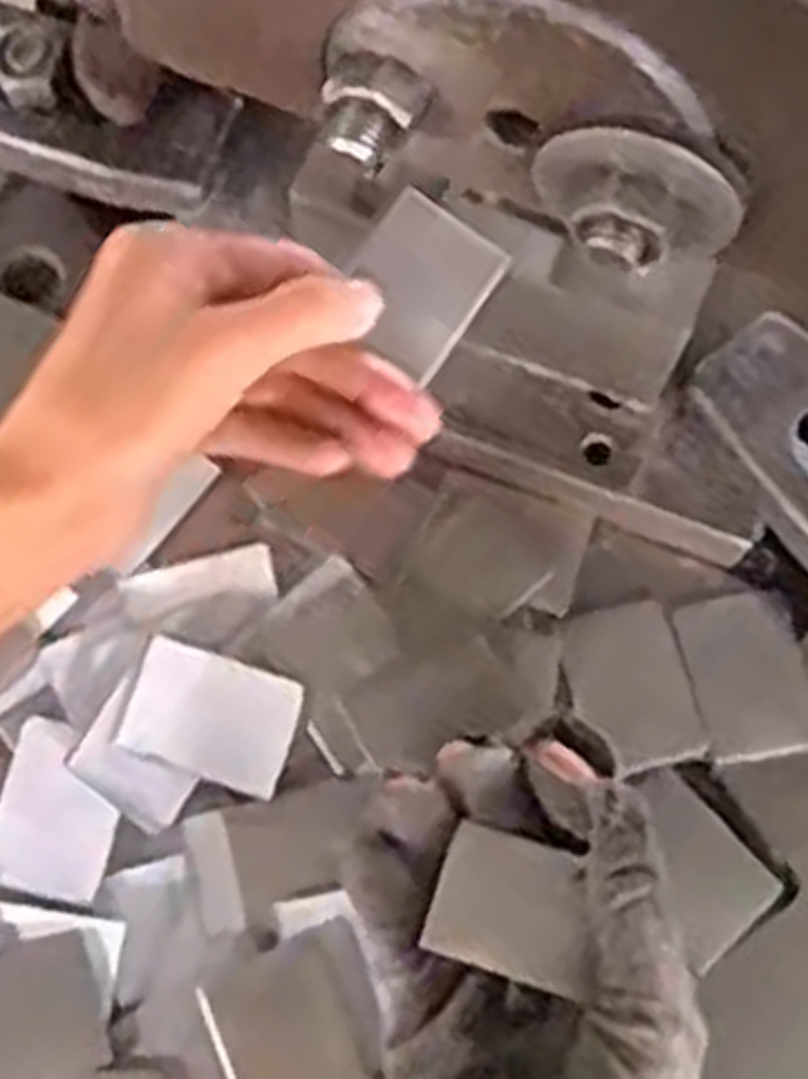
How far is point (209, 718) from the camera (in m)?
0.433
